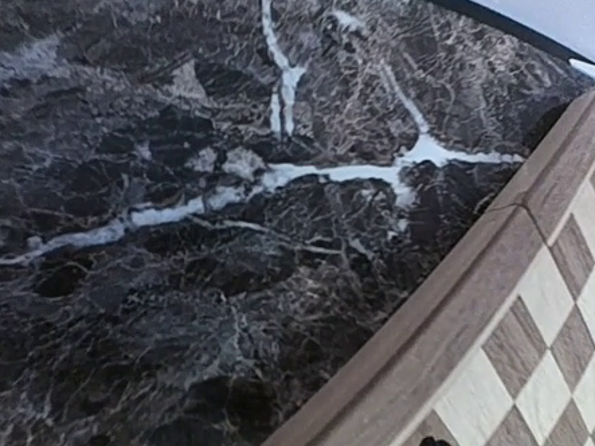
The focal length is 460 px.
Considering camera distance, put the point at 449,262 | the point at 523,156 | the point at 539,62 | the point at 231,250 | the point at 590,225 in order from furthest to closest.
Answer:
the point at 539,62
the point at 523,156
the point at 590,225
the point at 449,262
the point at 231,250

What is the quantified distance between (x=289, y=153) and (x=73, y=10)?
96mm

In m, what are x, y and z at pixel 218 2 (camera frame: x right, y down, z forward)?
(-0.031, -0.086, 0.164)

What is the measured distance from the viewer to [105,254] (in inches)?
5.23

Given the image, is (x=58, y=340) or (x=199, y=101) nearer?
(x=58, y=340)

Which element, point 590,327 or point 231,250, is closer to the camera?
point 231,250

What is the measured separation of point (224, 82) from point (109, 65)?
4.2 centimetres

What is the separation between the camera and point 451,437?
0.14 m

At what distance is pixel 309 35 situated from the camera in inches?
7.03

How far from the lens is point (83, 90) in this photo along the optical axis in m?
0.14

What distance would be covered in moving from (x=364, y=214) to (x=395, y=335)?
0.155 feet

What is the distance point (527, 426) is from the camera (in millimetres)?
158

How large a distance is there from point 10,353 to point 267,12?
155 mm

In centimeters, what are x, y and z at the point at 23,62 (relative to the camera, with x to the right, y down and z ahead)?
(-9.2, -5.5, 13.1)

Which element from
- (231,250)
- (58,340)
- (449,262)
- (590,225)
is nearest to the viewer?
(58,340)

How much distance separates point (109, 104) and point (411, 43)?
139 mm

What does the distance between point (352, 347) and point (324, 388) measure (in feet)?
0.06

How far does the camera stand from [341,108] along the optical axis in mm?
178

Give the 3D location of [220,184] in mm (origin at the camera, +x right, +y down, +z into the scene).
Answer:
(-26, -13, 152)

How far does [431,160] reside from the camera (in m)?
0.19

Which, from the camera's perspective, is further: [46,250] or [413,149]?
[413,149]

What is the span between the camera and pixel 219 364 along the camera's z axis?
141mm

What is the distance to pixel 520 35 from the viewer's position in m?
0.25
